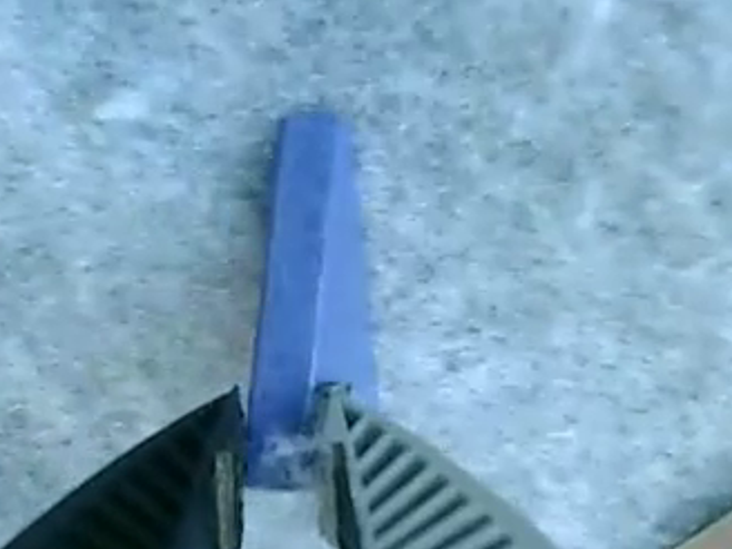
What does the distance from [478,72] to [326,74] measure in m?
0.018

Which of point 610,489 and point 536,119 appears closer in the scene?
point 536,119

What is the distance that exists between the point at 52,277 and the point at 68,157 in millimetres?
20

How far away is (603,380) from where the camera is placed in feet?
0.466

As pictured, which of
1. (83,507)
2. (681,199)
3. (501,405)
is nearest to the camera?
(83,507)

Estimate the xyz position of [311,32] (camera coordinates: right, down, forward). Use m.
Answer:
(-0.006, -0.028, 0.116)

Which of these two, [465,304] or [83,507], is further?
[465,304]

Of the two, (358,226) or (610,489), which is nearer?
(358,226)

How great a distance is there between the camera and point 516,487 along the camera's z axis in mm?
155

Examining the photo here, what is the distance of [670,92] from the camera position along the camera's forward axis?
0.117 meters

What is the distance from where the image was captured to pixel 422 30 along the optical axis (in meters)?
0.115

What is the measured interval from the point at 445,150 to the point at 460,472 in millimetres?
39

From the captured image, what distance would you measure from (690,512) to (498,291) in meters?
0.049

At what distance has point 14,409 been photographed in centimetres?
15.6

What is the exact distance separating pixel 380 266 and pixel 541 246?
0.069ft

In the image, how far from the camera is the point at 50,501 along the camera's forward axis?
168 mm

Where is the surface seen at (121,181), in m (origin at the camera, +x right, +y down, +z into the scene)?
(-0.032, -0.012, 0.130)

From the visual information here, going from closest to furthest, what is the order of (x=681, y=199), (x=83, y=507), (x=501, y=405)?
(x=83, y=507) → (x=681, y=199) → (x=501, y=405)

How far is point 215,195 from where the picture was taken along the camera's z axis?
130mm

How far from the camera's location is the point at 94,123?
12.6 cm

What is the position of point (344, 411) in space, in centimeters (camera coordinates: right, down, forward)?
(-0.3, 1.7, 12.1)

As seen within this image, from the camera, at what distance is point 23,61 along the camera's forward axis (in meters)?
0.121

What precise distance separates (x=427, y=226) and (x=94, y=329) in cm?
5.2
